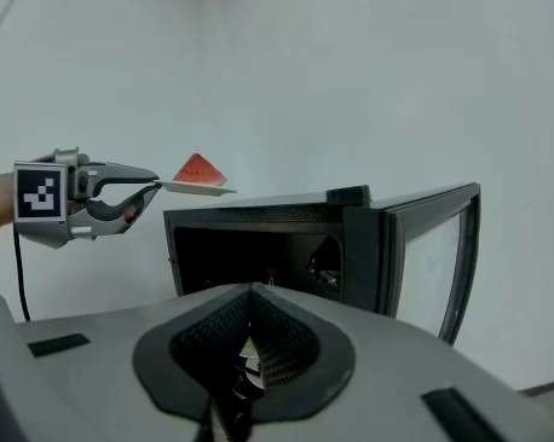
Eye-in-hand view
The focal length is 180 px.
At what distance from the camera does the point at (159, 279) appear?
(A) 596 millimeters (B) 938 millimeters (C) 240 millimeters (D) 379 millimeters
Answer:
(A) 596 millimeters
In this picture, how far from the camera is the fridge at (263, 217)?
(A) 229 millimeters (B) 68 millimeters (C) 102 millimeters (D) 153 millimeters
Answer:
(A) 229 millimeters
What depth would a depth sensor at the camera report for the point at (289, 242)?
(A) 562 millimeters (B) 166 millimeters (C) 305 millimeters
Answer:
(A) 562 millimeters
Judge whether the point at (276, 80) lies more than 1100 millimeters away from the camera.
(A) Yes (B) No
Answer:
(B) No
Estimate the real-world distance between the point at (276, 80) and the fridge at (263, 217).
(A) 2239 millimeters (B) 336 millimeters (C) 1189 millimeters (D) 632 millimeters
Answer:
(D) 632 millimeters
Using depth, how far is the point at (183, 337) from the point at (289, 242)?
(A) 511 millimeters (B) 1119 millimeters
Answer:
(A) 511 millimeters
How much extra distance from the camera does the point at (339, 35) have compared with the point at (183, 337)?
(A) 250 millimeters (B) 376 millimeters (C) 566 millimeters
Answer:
(B) 376 millimeters
